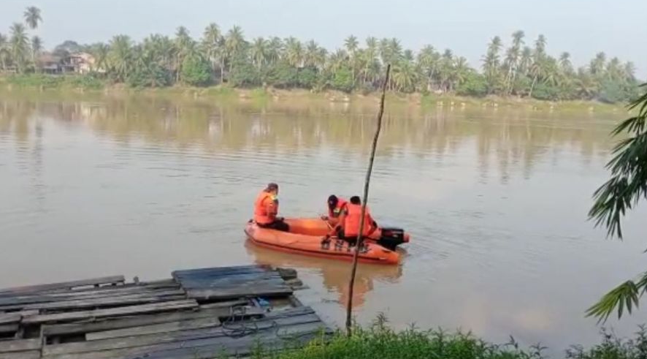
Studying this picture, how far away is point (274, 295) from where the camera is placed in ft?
21.3

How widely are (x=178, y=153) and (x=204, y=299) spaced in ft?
40.7

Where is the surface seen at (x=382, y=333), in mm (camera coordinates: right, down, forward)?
(366, 961, 4278)

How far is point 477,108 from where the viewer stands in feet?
164

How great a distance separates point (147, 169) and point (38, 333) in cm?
1049

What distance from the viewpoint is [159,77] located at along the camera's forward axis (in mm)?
50181

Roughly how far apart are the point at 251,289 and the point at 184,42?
49.0 m

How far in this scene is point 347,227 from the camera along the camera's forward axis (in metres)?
8.84

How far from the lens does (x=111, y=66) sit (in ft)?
165

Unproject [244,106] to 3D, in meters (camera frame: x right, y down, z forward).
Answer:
(-4.60, -4.24, 39.82)

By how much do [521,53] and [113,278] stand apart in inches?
2283

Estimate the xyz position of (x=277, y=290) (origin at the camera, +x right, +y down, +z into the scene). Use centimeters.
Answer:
(-43, 105, 650)

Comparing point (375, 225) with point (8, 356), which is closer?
point (8, 356)

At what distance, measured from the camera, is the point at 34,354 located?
15.4ft

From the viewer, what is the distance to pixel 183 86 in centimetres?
5088

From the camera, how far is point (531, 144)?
25.1 m

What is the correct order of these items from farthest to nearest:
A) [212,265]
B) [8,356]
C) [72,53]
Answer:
1. [72,53]
2. [212,265]
3. [8,356]

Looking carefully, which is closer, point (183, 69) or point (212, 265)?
point (212, 265)

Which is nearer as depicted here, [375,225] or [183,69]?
[375,225]

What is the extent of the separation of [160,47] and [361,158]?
37.4 meters

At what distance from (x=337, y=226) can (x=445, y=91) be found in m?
47.9

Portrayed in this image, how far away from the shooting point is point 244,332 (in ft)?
17.4

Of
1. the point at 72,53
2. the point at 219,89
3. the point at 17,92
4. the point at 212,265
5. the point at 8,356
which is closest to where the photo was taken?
the point at 8,356
